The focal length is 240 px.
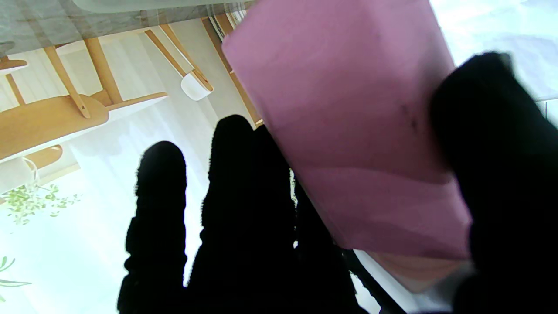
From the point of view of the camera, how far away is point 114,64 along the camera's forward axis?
37.2 centimetres

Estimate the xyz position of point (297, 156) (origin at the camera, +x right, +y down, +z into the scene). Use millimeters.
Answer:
(9, -1, 88)

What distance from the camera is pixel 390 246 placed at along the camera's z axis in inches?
3.54

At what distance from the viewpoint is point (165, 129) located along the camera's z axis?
398 millimetres

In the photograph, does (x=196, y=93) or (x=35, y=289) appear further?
(x=196, y=93)

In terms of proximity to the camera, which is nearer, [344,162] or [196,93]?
[344,162]

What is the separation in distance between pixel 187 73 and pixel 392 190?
434 millimetres

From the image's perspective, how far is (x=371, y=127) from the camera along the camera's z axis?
73mm

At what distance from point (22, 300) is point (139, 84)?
1.083 ft

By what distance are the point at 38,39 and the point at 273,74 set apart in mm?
390

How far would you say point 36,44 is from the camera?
1.010 feet

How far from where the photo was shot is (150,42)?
0.405 m

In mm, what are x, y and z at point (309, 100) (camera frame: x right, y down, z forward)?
(12, -19, 77)

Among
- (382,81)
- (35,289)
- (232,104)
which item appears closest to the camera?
(382,81)

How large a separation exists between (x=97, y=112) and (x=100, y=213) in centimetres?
14.9

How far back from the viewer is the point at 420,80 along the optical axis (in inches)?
2.49

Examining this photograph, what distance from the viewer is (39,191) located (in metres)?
0.310

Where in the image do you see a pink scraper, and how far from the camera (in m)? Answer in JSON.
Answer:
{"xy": [348, 143], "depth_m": 0.078}
